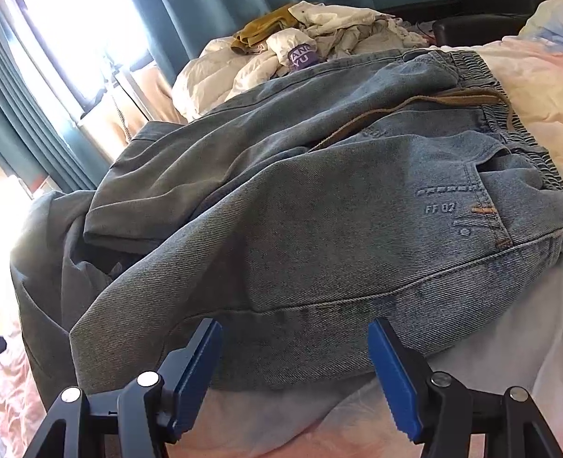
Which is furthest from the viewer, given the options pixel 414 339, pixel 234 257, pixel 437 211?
pixel 234 257

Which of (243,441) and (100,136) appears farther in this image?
(100,136)

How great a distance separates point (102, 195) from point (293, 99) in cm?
27.8

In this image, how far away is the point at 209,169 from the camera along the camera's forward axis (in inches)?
12.92

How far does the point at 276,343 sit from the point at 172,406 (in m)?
0.115

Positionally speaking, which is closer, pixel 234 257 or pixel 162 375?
pixel 162 375

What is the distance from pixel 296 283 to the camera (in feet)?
0.593

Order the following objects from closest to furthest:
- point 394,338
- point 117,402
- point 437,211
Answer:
point 117,402, point 394,338, point 437,211

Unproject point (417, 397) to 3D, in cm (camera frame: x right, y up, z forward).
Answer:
(3.8, -4.6, 6.3)

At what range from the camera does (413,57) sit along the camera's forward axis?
1.105 feet

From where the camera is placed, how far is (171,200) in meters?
0.298

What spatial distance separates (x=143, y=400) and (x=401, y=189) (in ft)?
0.633

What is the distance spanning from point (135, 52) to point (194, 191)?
145.7 centimetres

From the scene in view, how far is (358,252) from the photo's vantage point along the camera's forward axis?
177mm

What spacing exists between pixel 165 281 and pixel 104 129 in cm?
163.4

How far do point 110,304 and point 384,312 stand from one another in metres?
0.162

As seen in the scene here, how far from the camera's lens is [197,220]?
180 mm

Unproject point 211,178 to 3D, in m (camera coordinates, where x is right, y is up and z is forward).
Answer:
(-0.081, 0.059, 0.319)

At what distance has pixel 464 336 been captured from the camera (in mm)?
125

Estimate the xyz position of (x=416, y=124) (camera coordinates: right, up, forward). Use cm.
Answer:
(13.2, 10.6, 24.9)

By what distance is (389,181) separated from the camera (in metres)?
0.197

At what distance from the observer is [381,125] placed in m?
0.257
